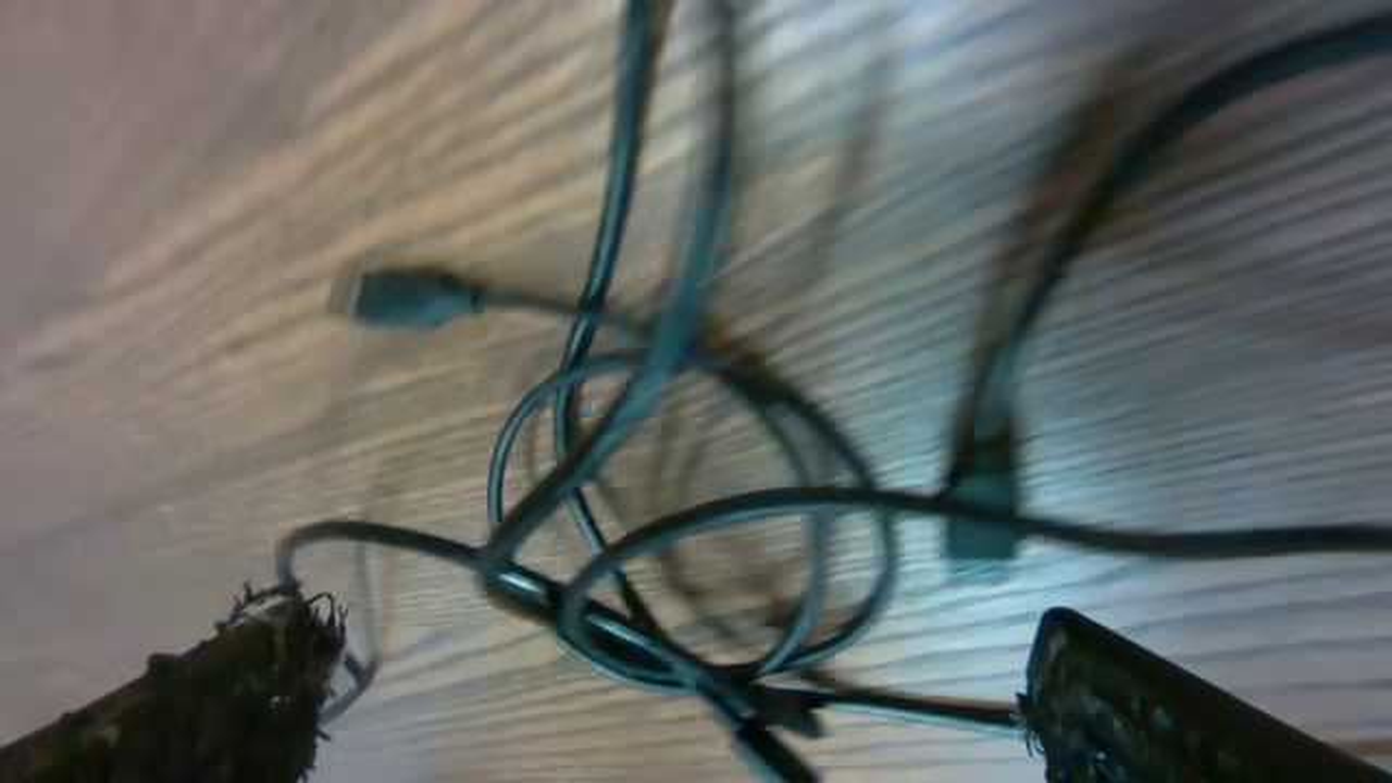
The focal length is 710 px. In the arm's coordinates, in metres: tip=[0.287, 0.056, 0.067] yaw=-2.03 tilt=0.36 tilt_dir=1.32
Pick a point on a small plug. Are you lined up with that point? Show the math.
Small plug: pixel (394, 296)
Spot straight below the gripper: (812, 389)
Gap right in the picture ~ -0.115 m
Gap up in the picture ~ 0.005 m
Picture right, in the arm's axes = (cos(yaw), sin(yaw)) = (cos(-2.03), sin(-2.03)) = (-0.443, -0.896)
Picture up, in the arm's axes = (-sin(yaw), cos(yaw)) = (0.896, -0.443)
Move = gap right * picture right + gap up * picture up = -0.115 * (-0.443, -0.896) + 0.005 * (0.896, -0.443) = (0.055, 0.101) m
Goal = tip + move = (0.287, 0.056) + (0.055, 0.101) = (0.342, 0.157) m
Distance to move = sqrt(0.055**2 + 0.101**2) = 0.115 m
Lined up (within 0.02 m)? 0.115 >= 0.02, so no
